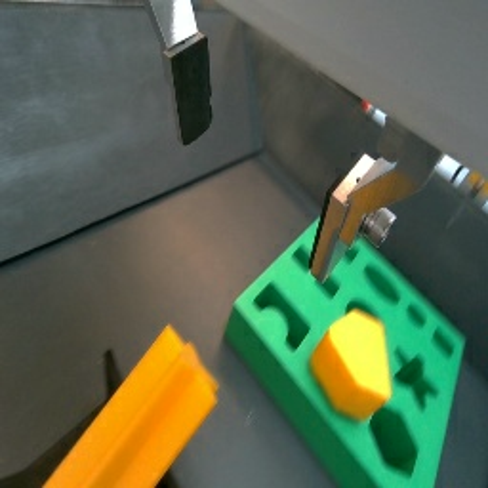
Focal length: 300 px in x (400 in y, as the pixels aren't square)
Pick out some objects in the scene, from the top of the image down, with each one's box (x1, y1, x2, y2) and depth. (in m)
1. green shape sorting board: [225, 223, 463, 488]; 0.328 m
2. yellow hexagonal block: [311, 309, 393, 419]; 0.265 m
3. orange plastic block: [46, 326, 217, 488]; 0.185 m

